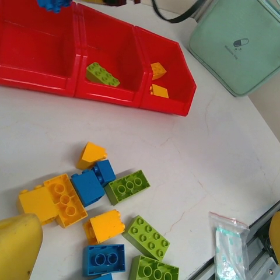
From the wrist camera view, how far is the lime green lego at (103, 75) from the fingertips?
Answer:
38.5 centimetres
